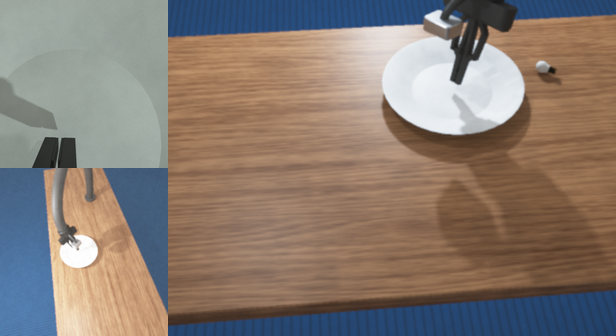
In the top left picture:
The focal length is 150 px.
Q: Find the distance between the point at <126, 153> and the plate @ <75, 82>.
A: Around 6.3 cm.
Q: Guess how far the point at <75, 40> is from the lens.
A: The depth is 12.6 cm.
Q: How far do you reckon the point at <76, 143> is from the point at <75, 40>?
A: 8.0 cm or so.
Q: Tell me the distance from the viewpoint to the point at <76, 143>.
A: 11.3 cm, roughly.
Q: What's the as-the-crow-flies distance from the point at <49, 98> to the point at <21, 109>?
A: Somewhere around 2.5 cm.
Q: camera to the plate @ <75, 82> distance pls
A: About 12.1 cm from the camera.
